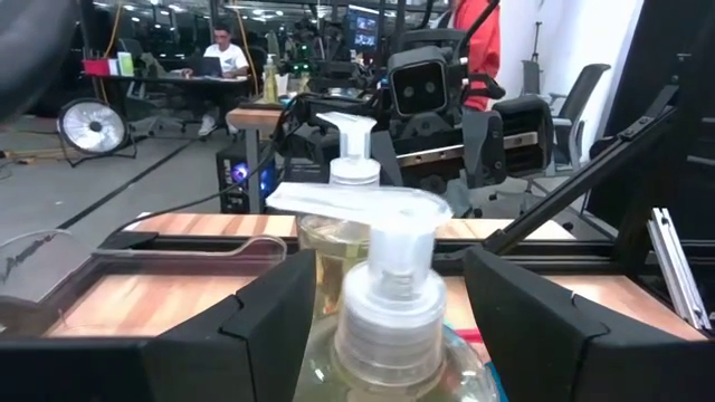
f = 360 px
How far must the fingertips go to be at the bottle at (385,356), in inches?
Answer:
1.2in.
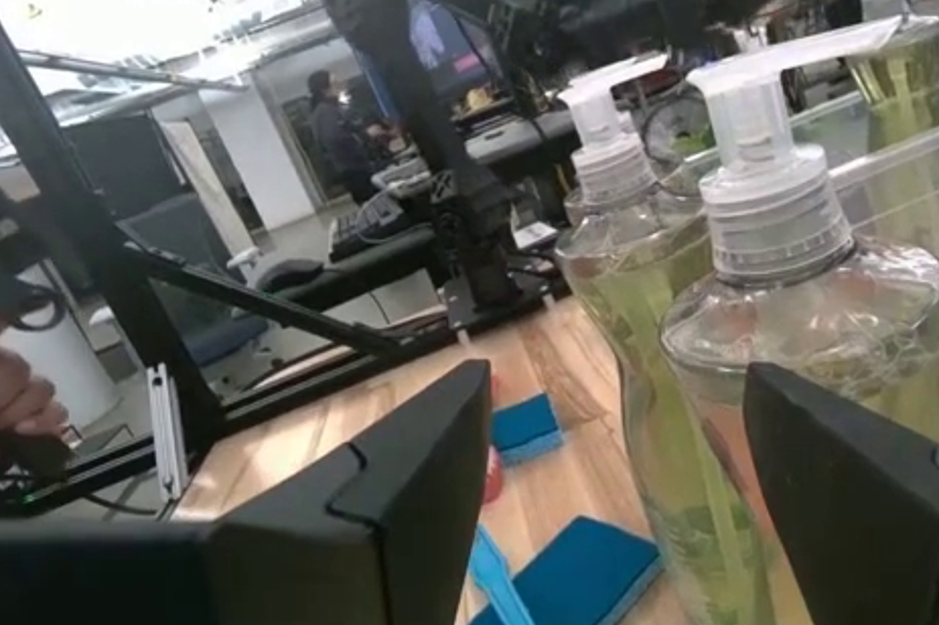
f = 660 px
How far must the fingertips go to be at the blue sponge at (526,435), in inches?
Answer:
17.3in.
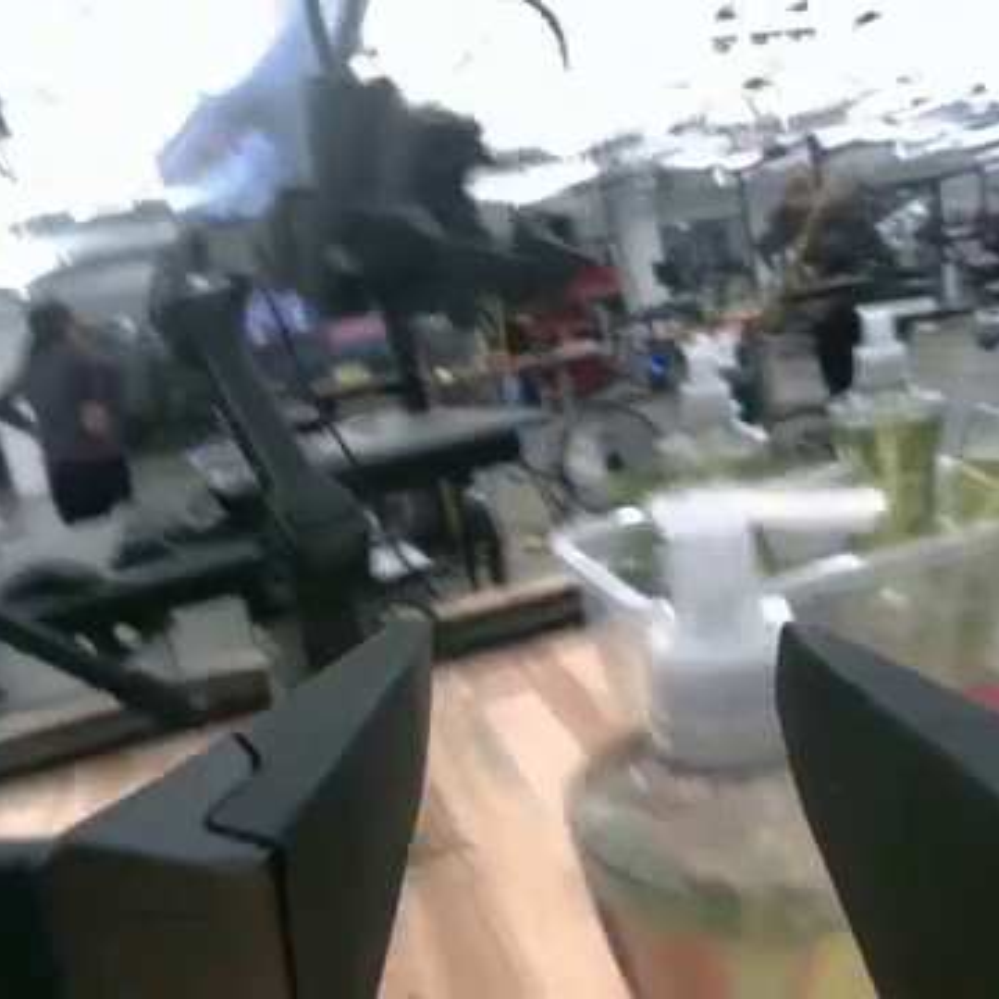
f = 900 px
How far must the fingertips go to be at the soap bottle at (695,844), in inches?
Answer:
2.4in.
